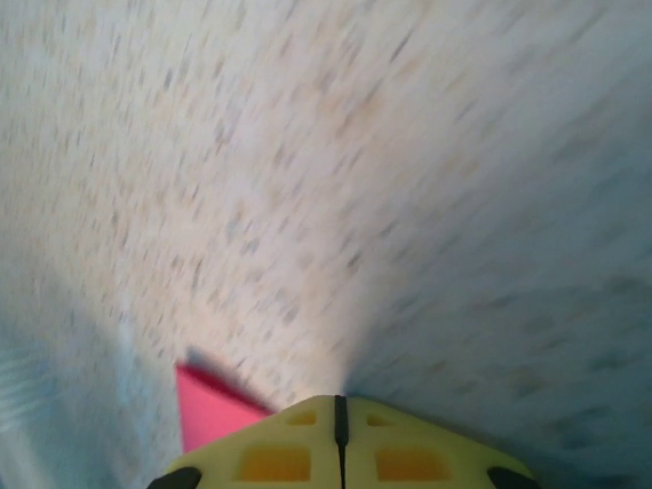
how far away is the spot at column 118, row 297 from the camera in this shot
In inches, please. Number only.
6.8
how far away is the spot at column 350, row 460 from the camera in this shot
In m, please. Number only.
0.064
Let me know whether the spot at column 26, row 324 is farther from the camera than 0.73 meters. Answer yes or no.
No
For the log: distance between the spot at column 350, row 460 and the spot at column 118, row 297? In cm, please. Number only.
13.9
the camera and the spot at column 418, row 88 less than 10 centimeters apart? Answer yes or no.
Yes
